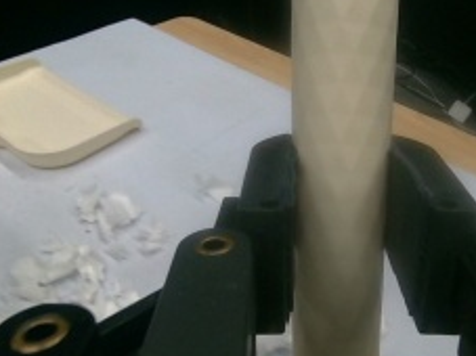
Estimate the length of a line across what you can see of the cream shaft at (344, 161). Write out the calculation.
Real size ~ 1.8 cm
Edges: (300, 161), (386, 161)
Size in the image = 386 - 300 = 86 px
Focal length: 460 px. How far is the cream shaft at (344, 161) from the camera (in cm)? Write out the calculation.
Depth = focal length * real size / size in the image = 460 * 1.8 / 86 = 9.6 cm
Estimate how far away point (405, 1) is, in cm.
188.1
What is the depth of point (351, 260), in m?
0.096
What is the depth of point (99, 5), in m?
1.052
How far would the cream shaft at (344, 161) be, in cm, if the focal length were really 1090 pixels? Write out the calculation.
Depth = focal length * real size / size in the image = 1090 * 1.8 / 86 = 22.8 cm
